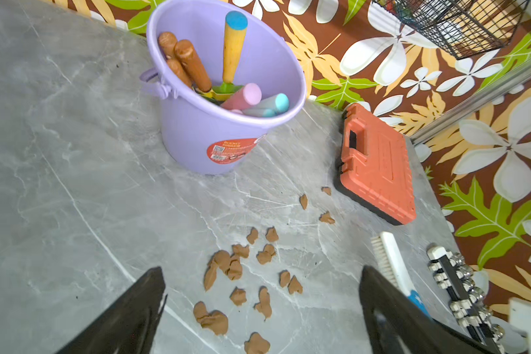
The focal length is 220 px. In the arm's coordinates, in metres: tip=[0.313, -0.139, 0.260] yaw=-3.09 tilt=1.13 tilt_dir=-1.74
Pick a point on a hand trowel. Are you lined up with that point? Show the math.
Hand trowel: pixel (234, 48)
Going straight down, the gripper lands at: (176, 308)
Offset right in the picture ≈ -0.011 m, ignoring height (the point only appears right of the landing spot because of the viewpoint)
Offset up in the picture ≈ 0.244 m
Picture right, in the arm's axes = (cos(yaw), sin(yaw)) = (cos(-3.09), sin(-3.09)) = (-0.999, -0.052)
Picture up, in the arm's axes = (-sin(yaw), cos(yaw)) = (0.052, -0.999)
Move = offset right × picture right + offset up × picture up = -0.011 × (-0.999, -0.052) + 0.244 × (0.052, -0.999) = (0.024, -0.243) m
New position = tip + move = (0.313, -0.139) + (0.024, -0.243) = (0.337, -0.382) m
Distance to move = √(0.024² + (-0.243)²) = 0.244 m
Lined up (within 0.02 m)? 0.244 ≥ 0.02, so no
